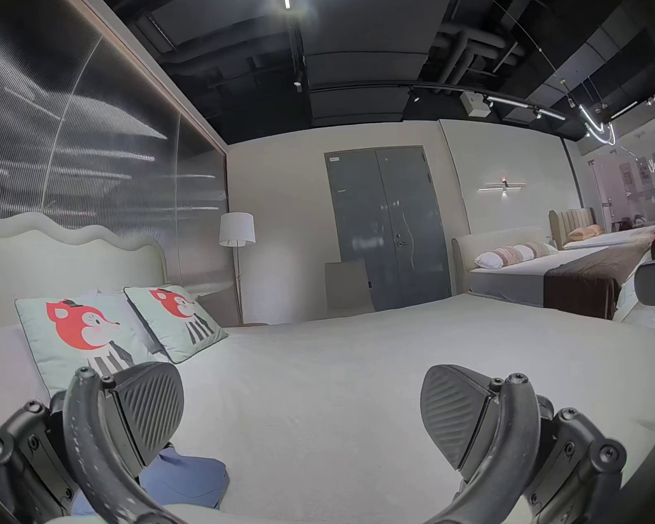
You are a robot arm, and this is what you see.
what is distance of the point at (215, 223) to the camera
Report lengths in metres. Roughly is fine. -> That's 2.5 meters.
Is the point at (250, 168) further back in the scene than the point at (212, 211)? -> Yes.
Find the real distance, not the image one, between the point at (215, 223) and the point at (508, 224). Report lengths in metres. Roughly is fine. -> About 4.1 meters.
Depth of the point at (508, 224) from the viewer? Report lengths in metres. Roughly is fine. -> Depth: 2.9 meters.
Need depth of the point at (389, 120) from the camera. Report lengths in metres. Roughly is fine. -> 3.0 meters.
